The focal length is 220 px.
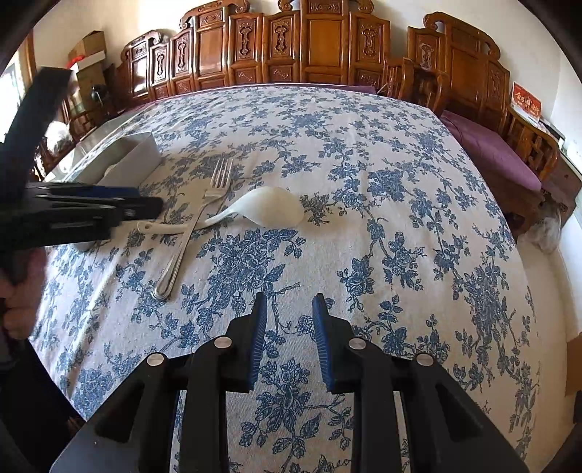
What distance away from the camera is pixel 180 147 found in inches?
13.25

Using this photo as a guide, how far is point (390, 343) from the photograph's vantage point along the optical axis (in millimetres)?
139

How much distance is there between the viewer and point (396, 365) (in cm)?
6.7

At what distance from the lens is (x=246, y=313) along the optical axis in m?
0.159

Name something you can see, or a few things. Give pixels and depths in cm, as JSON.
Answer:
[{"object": "table", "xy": [364, 218], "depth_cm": 21.1}]

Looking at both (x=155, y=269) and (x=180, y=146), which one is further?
(x=180, y=146)

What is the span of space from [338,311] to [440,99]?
76.3 cm

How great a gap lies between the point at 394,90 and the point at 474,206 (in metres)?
0.714

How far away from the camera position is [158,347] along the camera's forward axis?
141 millimetres

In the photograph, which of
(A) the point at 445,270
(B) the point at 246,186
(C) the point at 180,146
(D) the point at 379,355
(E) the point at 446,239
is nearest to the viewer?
(D) the point at 379,355

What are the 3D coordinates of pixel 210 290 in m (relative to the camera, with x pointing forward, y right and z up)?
(0.172, -0.064, -0.036)

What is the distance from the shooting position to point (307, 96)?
47.5 cm

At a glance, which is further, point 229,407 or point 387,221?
point 387,221

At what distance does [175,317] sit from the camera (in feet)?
0.515

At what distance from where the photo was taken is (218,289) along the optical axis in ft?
0.563

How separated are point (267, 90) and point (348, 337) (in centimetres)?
67.2

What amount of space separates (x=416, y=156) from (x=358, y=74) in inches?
39.90

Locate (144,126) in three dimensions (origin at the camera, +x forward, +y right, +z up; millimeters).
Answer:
(466, -407, 336)
